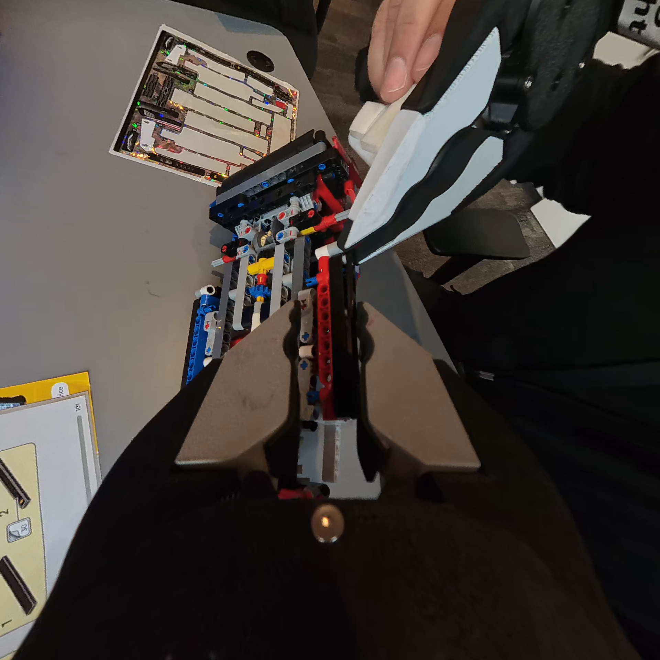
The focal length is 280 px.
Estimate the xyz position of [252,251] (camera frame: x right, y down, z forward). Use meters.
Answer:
(-0.056, -0.057, 0.200)

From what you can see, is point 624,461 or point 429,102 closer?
point 429,102

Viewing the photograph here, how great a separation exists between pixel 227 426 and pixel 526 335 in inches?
11.66

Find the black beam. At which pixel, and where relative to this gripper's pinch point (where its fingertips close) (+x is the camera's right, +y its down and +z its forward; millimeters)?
(342, 339), offset (6, 20, -15)

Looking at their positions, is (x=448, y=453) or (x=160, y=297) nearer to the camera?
(x=448, y=453)

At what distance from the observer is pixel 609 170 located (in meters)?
0.256

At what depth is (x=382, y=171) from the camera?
129mm

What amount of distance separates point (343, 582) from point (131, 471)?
0.050 metres

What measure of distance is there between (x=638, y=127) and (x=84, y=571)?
0.415 metres

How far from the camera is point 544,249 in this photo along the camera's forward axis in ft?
6.218

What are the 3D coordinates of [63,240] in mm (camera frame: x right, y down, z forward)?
(-200, -67, 207)

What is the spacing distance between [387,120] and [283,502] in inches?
6.67

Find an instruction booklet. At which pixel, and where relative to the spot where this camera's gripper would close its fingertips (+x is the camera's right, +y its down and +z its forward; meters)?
(43,500), offset (-0.166, 0.114, 0.008)

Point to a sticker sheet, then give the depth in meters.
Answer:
[210,107], 0.301 meters

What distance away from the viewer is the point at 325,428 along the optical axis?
15.8 centimetres

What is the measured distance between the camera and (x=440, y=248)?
1.386 ft

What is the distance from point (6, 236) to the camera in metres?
0.194

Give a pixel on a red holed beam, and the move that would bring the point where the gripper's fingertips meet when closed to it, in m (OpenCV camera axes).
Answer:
[324, 321], offset (-0.003, 0.011, -0.008)

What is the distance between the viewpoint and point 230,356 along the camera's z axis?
9.5 centimetres

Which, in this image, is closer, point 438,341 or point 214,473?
point 214,473

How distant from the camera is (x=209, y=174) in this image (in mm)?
275

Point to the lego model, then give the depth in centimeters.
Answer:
[275, 257], 17.9 centimeters

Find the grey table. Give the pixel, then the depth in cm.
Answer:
[89, 232], 21.6 cm
